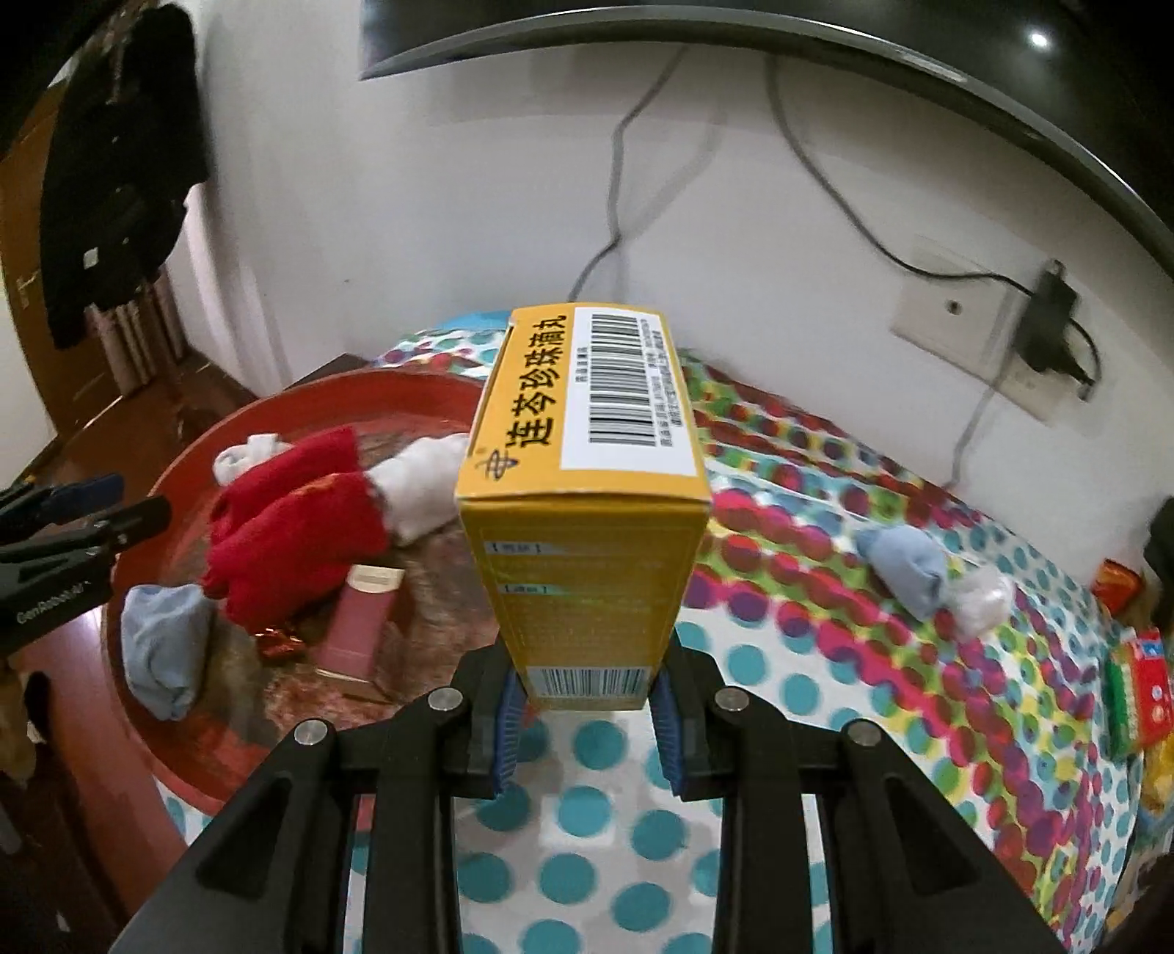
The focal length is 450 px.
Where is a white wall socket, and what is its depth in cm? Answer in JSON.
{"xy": [947, 306], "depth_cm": 23.9}
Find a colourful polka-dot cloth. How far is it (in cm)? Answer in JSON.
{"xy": [588, 856], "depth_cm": 14.6}
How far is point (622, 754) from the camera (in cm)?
18.1
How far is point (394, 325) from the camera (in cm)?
61.1
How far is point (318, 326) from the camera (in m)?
0.743
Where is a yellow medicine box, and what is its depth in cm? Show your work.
Location: (580, 485)
Edge pixels: (461, 470), (700, 539)
Size in the image = sqrt((700 - 461)**2 + (539 - 470)**2) = 249 px
Real size ~ 3.0 cm
Depth = focal length * real size / size in the image = 450 * 3.0 / 249 = 5.4 cm
